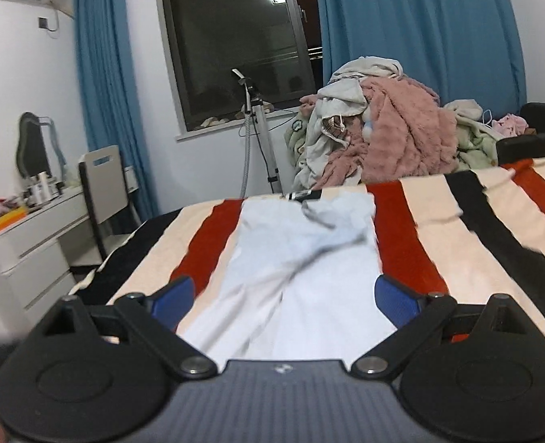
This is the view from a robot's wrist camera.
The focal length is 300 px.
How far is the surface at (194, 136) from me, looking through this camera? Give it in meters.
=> 1.9
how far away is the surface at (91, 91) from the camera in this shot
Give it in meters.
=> 1.7
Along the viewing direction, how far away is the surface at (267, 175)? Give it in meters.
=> 1.7
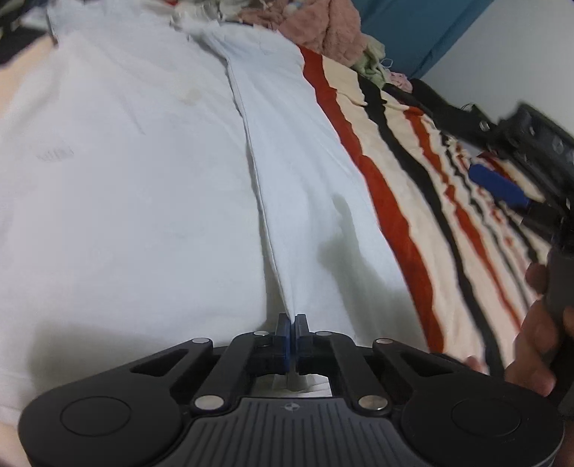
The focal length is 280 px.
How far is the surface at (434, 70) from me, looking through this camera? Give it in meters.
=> 1.7
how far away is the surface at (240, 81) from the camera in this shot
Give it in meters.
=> 0.3
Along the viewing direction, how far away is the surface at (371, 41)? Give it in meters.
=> 1.4
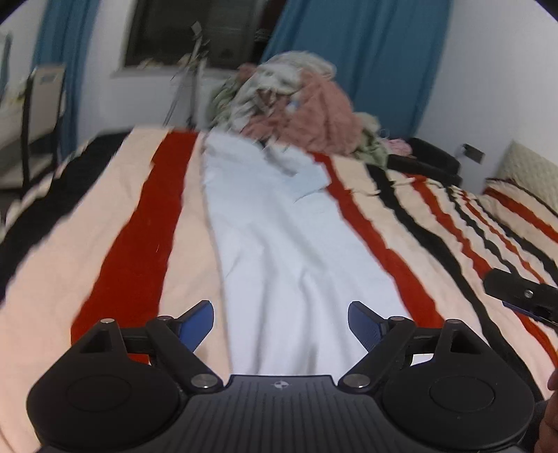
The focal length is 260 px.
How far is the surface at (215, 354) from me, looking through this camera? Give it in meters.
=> 0.2
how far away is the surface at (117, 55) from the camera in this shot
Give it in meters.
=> 1.1
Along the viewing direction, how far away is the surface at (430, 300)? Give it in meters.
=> 0.4
